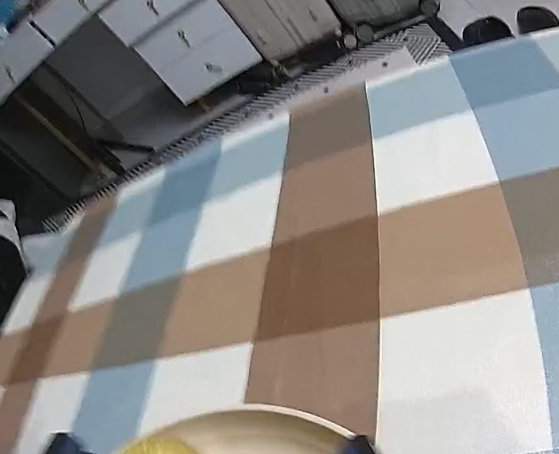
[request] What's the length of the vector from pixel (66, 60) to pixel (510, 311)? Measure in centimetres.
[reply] 217
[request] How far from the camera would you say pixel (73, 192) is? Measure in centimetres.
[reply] 193
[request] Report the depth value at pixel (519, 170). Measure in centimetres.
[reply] 21
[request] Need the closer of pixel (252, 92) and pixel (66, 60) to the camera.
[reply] pixel (252, 92)
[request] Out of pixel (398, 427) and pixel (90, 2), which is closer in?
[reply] pixel (398, 427)
